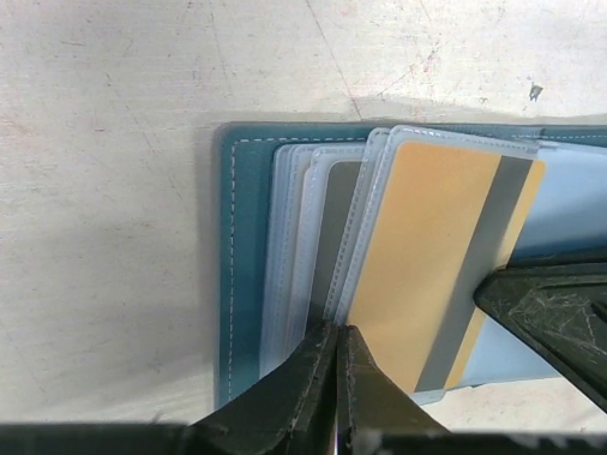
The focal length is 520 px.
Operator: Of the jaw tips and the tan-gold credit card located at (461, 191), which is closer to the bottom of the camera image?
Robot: The jaw tips are closer to the bottom edge than the tan-gold credit card located at (461, 191).
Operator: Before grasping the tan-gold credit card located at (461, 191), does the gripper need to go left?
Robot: no
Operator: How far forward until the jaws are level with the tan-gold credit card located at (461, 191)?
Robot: The tan-gold credit card located at (461, 191) is 1.2 in ahead.
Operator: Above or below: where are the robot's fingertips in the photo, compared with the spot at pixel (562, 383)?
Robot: The robot's fingertips appear above the spot at pixel (562, 383) in the photo.
